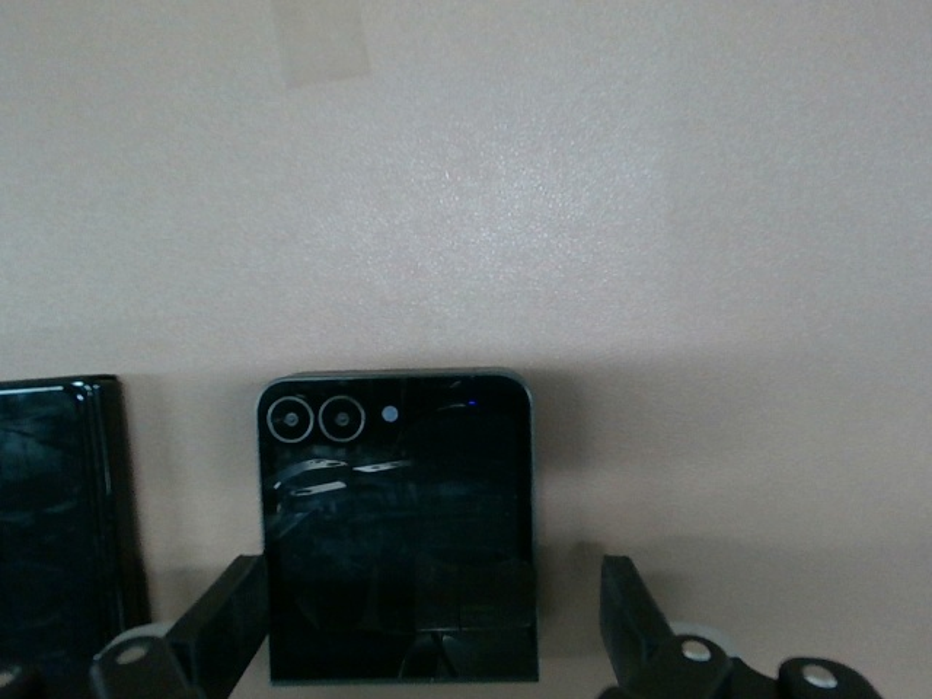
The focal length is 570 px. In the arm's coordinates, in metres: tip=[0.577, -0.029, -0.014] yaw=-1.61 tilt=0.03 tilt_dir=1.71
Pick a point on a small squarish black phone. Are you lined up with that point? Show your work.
Small squarish black phone: pixel (396, 524)
Spot straight below the gripper: (435, 569)
Error right in the image ~ -0.007 m
Error up in the image ~ 0.024 m
Image right, in the arm's axes = (cos(yaw), sin(yaw)) = (cos(-1.61), sin(-1.61)) = (-0.039, -0.999)
Image up, in the arm's axes = (-sin(yaw), cos(yaw)) = (0.999, -0.039)
Move = error right * image right + error up * image up = -0.007 * (-0.039, -0.999) + 0.024 * (0.999, -0.039) = (0.024, 0.006) m
Target = tip + move = (0.577, -0.029) + (0.024, 0.006) = (0.601, -0.023) m
Length of the move = sqrt(0.024**2 + 0.006**2) = 0.025 m
Lined up (within 0.02 m)? 0.025 >= 0.02, so no
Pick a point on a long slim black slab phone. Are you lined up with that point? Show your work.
Long slim black slab phone: pixel (60, 510)
Spot straight below the gripper: (435, 569)
Error right in the image ~ -0.099 m
Error up in the image ~ 0.024 m
Image right, in the arm's axes = (cos(yaw), sin(yaw)) = (cos(-1.61), sin(-1.61)) = (-0.039, -0.999)
Image up, in the arm's axes = (-sin(yaw), cos(yaw)) = (0.999, -0.039)
Move = error right * image right + error up * image up = -0.099 * (-0.039, -0.999) + 0.024 * (0.999, -0.039) = (0.028, 0.098) m
Target = tip + move = (0.577, -0.029) + (0.028, 0.098) = (0.605, 0.069) m
Length of the move = sqrt(0.028**2 + 0.098**2) = 0.102 m
Lined up (within 0.02 m)? 0.102 >= 0.02, so no
